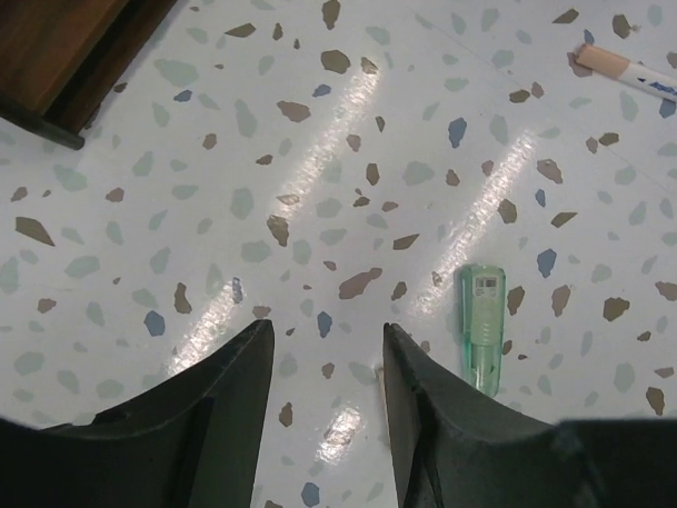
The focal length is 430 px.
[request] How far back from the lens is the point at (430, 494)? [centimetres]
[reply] Estimated at 6 centimetres.
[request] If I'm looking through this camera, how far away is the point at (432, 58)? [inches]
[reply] It's 11 inches away.
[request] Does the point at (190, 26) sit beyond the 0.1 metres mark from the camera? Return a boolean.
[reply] true
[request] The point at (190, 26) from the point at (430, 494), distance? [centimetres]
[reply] Straight line: 29 centimetres.
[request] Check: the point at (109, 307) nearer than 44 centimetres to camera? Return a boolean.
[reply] true
